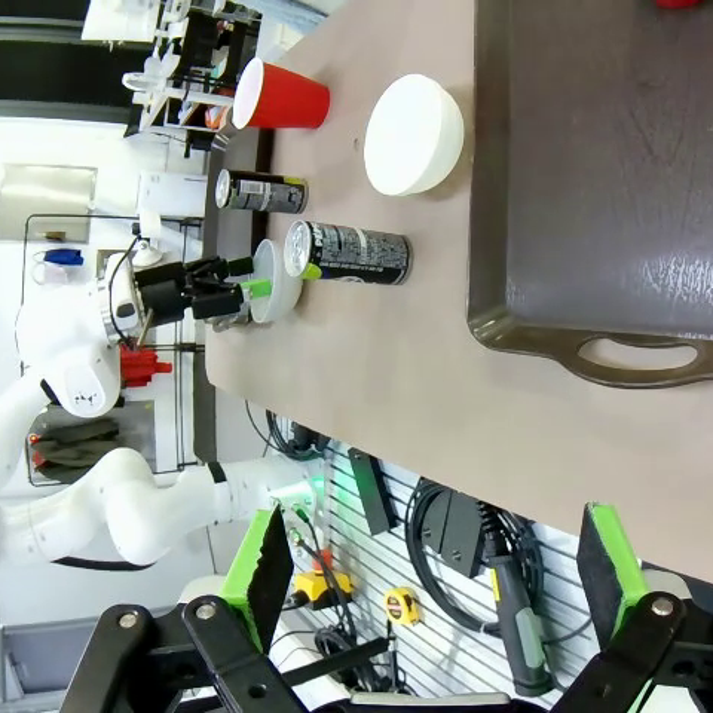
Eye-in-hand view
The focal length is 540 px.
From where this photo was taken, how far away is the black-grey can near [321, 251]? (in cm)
Around 45.4 centimetres
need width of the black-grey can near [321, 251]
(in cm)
Around 4.9 centimetres
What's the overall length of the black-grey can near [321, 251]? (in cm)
Around 12.1 centimetres
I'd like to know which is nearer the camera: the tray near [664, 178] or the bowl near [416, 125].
The tray
